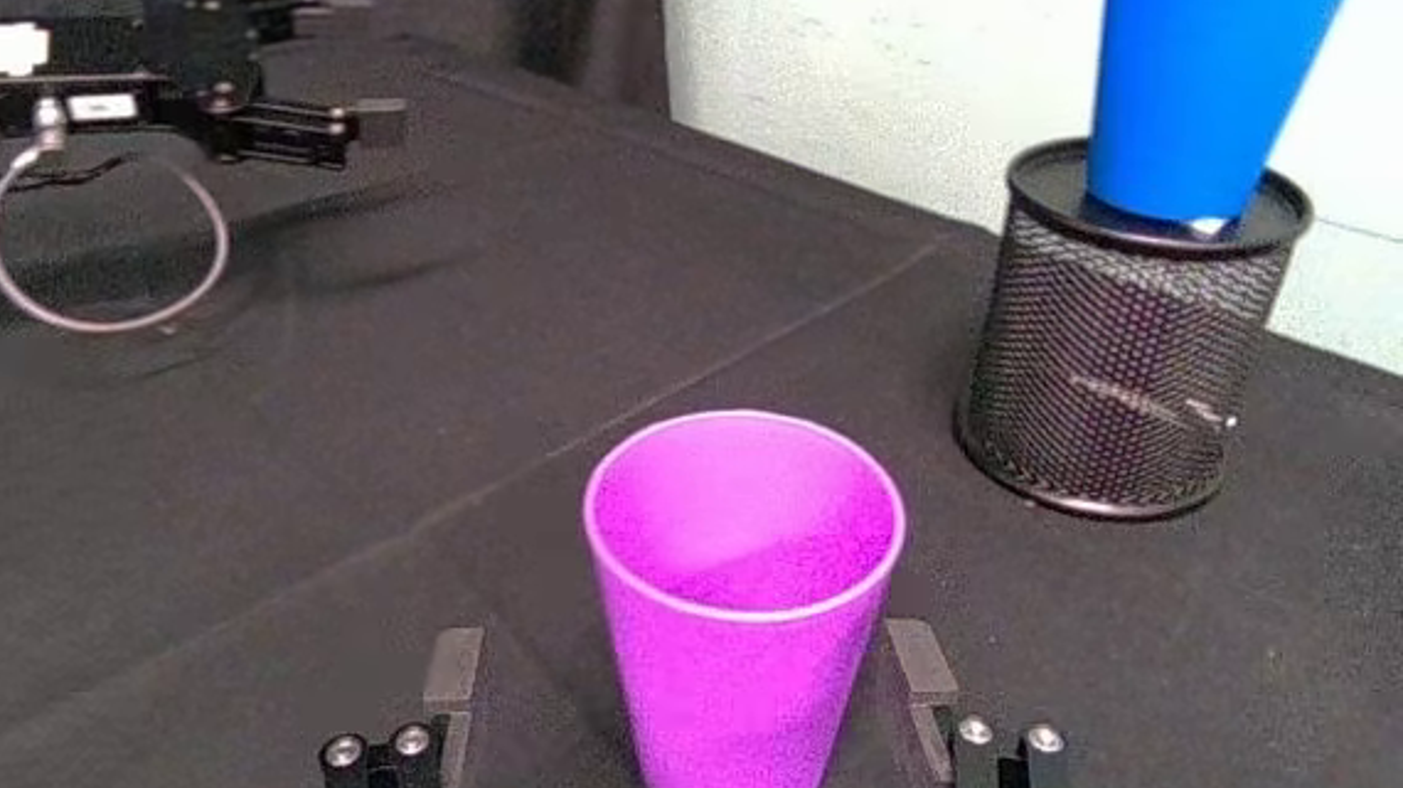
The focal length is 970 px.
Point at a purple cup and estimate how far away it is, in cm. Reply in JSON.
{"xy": [744, 528], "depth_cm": 23.2}
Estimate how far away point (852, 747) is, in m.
0.239
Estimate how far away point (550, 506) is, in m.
0.321
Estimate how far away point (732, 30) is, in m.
0.971
